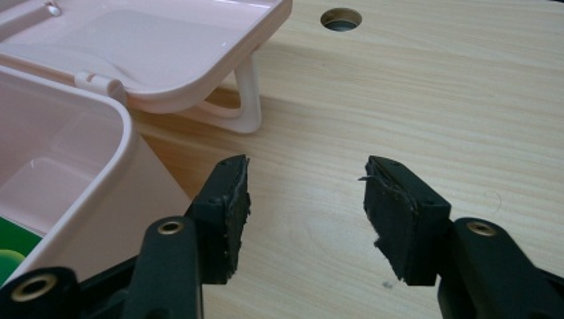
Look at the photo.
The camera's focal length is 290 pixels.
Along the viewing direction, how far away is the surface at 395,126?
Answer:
approx. 0.256 m
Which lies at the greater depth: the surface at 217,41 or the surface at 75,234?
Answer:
the surface at 217,41
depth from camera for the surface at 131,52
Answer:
approx. 0.205 m
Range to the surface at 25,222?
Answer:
approx. 0.234 m
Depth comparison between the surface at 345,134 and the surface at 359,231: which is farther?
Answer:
the surface at 345,134
